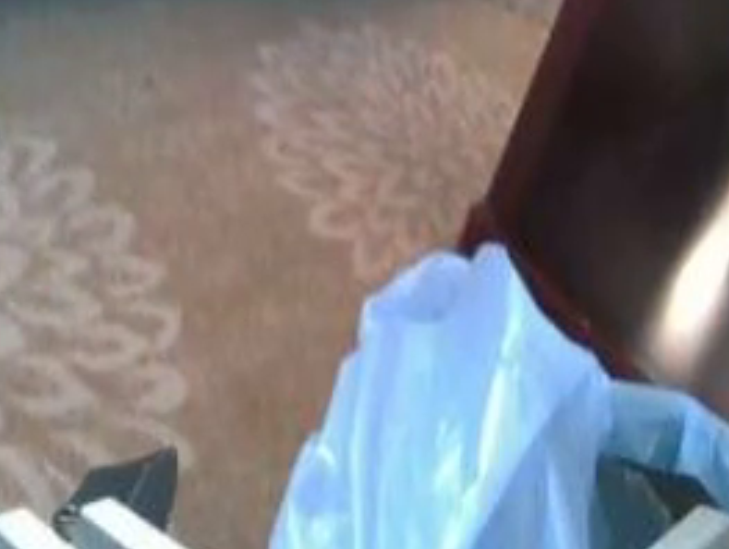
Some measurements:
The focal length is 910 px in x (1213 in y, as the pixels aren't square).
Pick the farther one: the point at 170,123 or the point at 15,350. I'd go with the point at 170,123.
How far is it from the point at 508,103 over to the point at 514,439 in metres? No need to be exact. Somewhere around 0.91 m.
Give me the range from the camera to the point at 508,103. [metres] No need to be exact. Around 1.14 m.
